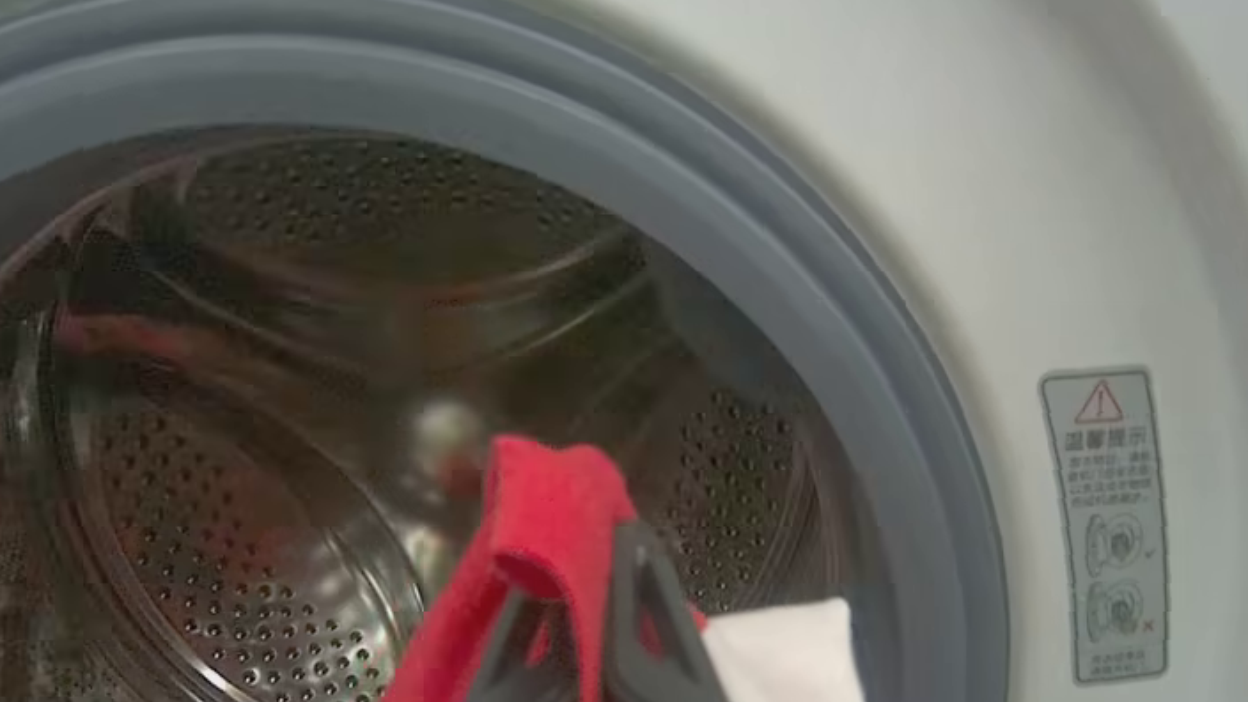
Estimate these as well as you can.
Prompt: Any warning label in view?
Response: yep

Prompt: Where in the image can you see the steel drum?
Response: (241,499)

